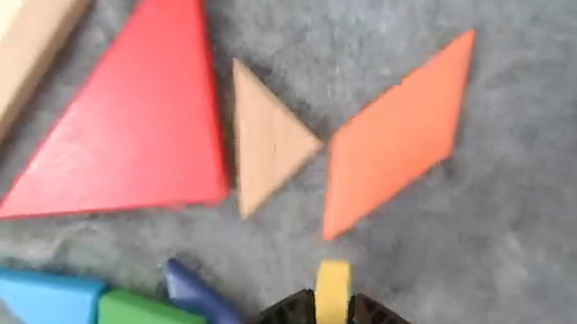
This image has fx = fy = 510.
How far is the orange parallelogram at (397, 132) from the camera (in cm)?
15.6
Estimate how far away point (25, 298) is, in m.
0.16
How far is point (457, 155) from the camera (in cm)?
16.2
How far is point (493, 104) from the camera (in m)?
0.16
